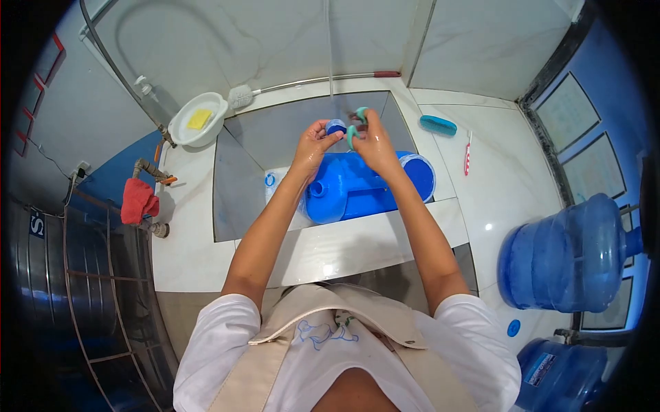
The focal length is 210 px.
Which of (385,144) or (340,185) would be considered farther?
(340,185)

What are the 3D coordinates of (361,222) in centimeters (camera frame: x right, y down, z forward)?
(6.3, 4.0, 50.1)

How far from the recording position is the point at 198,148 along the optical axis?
1.849ft

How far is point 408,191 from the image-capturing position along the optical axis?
1.072 ft

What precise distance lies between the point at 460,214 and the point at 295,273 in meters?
0.453

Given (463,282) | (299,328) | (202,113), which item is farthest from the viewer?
(202,113)

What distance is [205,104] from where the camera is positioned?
53.8 centimetres

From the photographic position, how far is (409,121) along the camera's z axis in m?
0.581

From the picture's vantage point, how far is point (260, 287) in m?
0.318

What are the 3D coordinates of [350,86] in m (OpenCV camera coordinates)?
(0.050, -0.395, 0.619)

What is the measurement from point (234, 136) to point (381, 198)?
59.3cm

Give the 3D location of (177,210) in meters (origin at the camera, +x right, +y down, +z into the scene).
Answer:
(-0.463, 0.015, 0.498)

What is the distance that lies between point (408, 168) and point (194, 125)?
2.132 ft

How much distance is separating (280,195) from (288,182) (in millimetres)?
26

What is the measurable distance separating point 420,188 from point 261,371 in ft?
1.573

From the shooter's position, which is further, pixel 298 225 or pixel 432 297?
pixel 298 225

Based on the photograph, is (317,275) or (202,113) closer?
(317,275)

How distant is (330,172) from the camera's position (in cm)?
43.4

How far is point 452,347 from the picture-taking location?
6.42 inches

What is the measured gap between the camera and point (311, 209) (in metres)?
0.459

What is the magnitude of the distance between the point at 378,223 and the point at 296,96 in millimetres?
460

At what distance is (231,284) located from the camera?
29.0 cm

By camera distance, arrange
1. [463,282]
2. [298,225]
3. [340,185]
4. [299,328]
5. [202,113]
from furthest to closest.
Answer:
1. [298,225]
2. [202,113]
3. [340,185]
4. [463,282]
5. [299,328]
